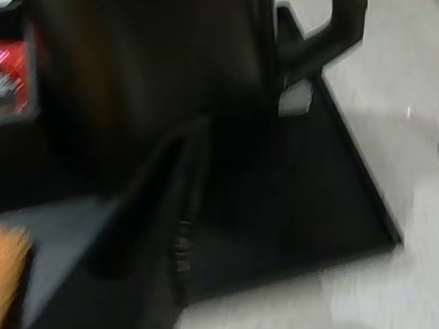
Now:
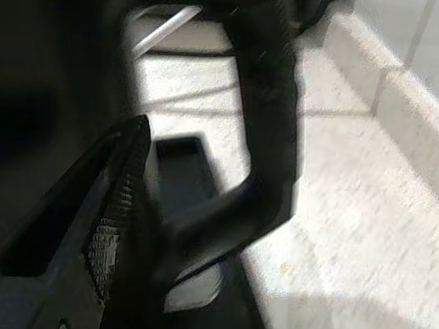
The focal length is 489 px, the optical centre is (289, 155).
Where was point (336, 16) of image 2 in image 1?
out of view
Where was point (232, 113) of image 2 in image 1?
out of view
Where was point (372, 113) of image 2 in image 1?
out of view
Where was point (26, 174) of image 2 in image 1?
out of view
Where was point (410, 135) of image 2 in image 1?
out of view
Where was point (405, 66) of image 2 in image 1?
out of view
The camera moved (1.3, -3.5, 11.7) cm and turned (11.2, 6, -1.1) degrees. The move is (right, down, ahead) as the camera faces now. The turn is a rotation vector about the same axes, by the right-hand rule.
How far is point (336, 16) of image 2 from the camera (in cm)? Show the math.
Same point in image 1: out of view, so can't triangulate
Estimated depth ~ 43.9 cm
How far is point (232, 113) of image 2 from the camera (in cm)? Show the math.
Same point in image 1: out of view, so can't triangulate
Estimated depth ~ 37.2 cm
